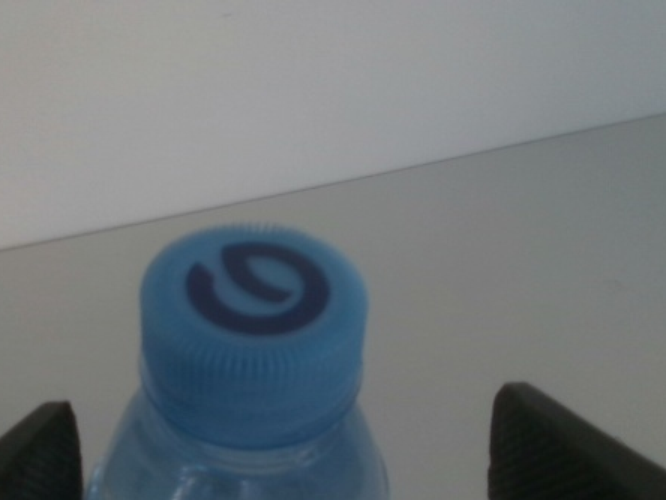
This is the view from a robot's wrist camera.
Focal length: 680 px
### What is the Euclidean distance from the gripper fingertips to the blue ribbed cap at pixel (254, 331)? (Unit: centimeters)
Approx. 20.6 centimeters.

